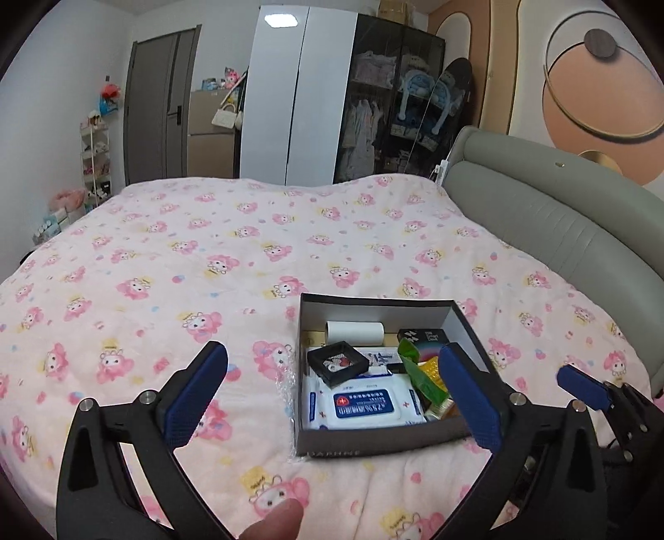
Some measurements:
### Measure the straight-line distance from the spot at x=458, y=431 to the spot at x=206, y=176.
(a) 57 cm (b) 233 cm (c) 115 cm (d) 472 cm
(b)

### Tell me how far into the scene the spot at x=209, y=318 sits, measured from the camera.
(a) 46 cm (b) 74 cm
(a)

### Please tell me the depth of the spot at x=362, y=446 as seen from the camera.
(a) 26 cm (b) 16 cm (c) 9 cm (d) 45 cm
(a)

### how far between the spot at x=274, y=356 and the spot at x=209, y=318
(a) 8 cm (b) 16 cm (c) 4 cm
(b)

